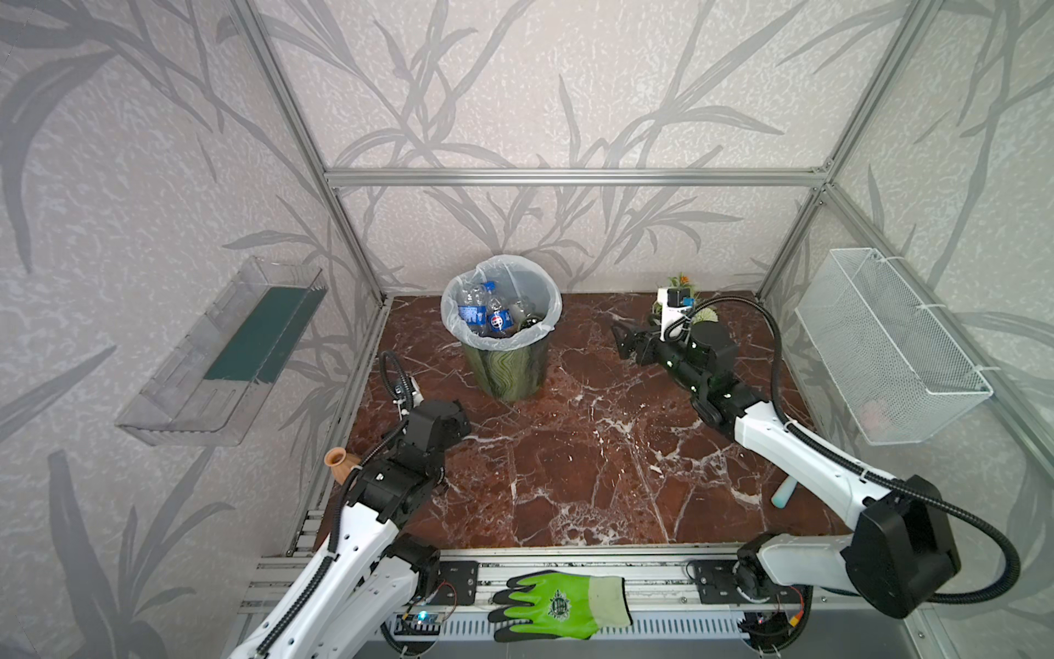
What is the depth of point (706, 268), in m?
1.214
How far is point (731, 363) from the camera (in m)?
0.602
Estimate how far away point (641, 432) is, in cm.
94.7
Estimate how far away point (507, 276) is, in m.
0.942
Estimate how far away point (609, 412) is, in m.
0.982
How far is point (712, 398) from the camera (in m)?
0.607
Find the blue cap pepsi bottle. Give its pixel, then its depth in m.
(500, 320), 0.917 m
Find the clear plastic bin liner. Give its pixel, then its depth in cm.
(515, 277), 94.6 cm
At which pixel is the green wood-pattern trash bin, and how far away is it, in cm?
(514, 375), 90.4 cm
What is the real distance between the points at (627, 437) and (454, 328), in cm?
46.6
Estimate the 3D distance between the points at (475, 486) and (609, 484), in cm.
28.8
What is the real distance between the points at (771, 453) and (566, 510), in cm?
44.7
